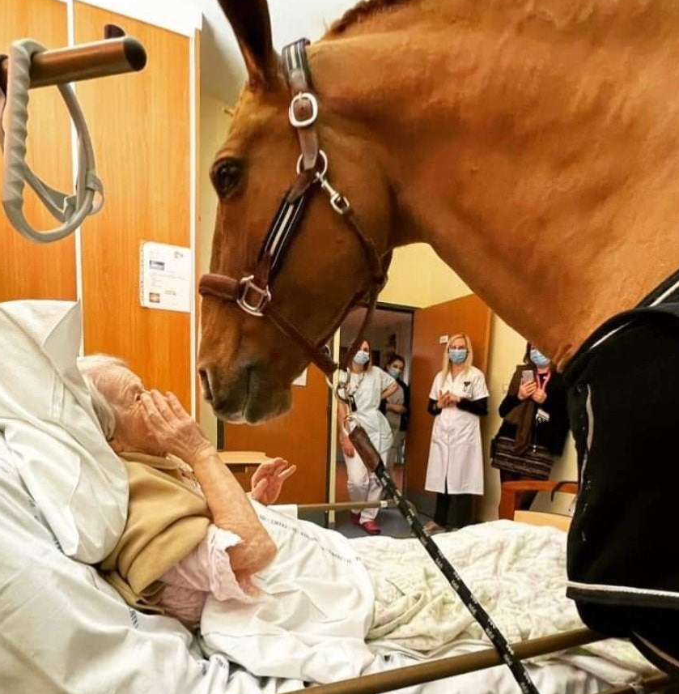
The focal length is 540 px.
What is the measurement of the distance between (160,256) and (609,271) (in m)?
1.93

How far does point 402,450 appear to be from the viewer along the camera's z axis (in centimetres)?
428

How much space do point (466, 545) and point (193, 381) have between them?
1298 millimetres

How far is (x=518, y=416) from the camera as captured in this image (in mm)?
2854

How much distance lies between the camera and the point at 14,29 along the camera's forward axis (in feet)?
5.93

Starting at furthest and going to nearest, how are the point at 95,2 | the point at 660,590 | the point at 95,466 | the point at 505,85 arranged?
the point at 95,2 → the point at 95,466 → the point at 505,85 → the point at 660,590

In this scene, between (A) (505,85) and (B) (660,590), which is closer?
(B) (660,590)

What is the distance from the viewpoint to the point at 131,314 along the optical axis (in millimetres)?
2072

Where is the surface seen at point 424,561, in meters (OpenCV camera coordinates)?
(0.19, 0.46, 1.20)

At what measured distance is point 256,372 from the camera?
68cm

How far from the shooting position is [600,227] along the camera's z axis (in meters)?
0.45

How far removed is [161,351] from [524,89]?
1.88 m

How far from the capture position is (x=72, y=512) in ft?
2.40

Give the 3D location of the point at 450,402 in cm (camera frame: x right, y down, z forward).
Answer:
(68, 33, 331)

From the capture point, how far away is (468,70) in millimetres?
501

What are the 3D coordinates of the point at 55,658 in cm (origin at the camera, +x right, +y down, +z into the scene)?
(-30, 32, 58)

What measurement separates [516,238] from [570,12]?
7.9 inches

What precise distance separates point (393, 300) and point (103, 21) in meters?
2.64

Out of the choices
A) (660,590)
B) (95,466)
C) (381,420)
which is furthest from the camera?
(381,420)

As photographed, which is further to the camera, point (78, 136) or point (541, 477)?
point (541, 477)

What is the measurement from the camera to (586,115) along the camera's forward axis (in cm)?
45

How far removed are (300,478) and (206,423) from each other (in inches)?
26.9

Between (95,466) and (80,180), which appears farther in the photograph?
(95,466)
